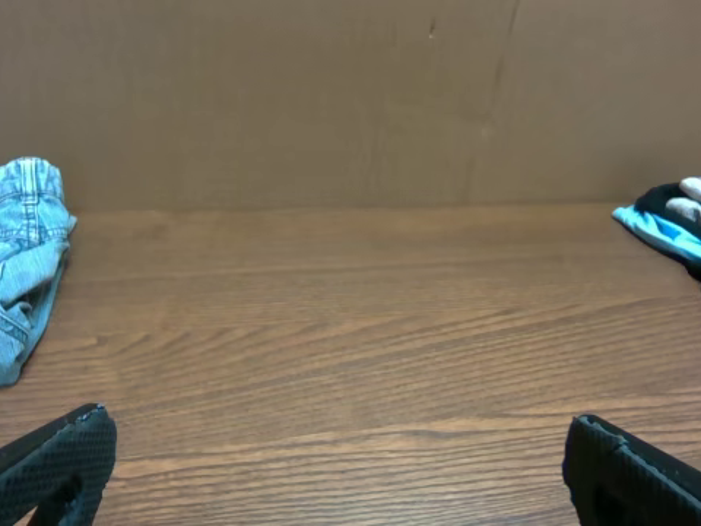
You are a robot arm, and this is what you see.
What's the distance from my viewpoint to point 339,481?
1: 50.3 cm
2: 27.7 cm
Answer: 2
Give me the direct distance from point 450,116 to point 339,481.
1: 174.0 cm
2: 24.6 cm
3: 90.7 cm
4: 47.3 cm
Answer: 4
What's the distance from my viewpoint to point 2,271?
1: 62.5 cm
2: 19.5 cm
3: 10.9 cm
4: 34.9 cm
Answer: 4
